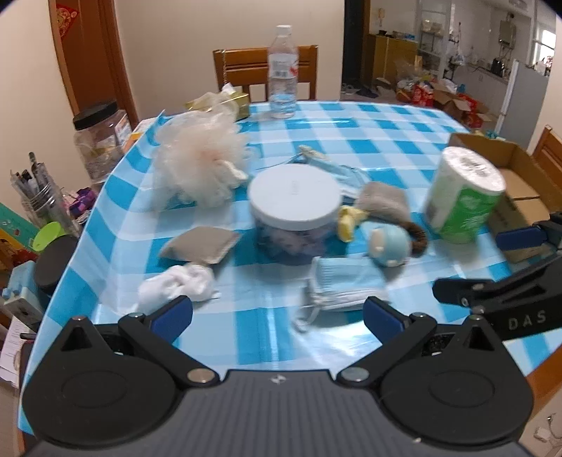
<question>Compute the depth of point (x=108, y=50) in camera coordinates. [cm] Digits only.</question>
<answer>130</answer>
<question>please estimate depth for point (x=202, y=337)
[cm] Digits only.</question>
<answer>24</answer>
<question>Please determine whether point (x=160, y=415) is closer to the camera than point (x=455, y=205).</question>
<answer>Yes</answer>
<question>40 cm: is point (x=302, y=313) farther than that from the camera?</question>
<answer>No</answer>
